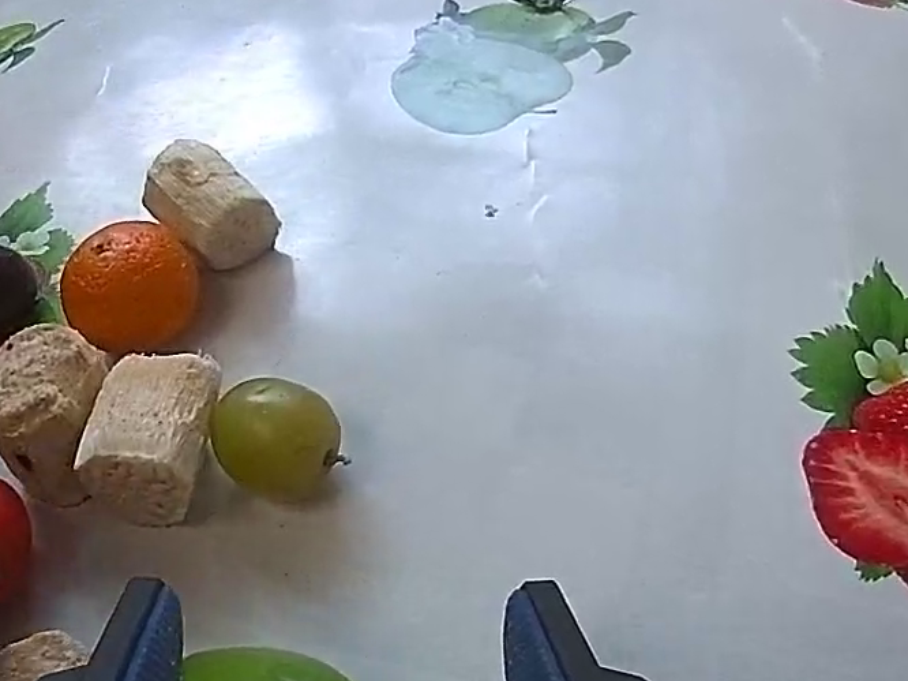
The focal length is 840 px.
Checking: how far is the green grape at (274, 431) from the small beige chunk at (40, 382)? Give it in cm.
5.9 cm

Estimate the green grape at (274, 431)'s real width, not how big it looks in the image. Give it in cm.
2.8 cm

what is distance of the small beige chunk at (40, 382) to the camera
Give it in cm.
18.6 cm

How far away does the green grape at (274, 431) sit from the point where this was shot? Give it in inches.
6.7 in

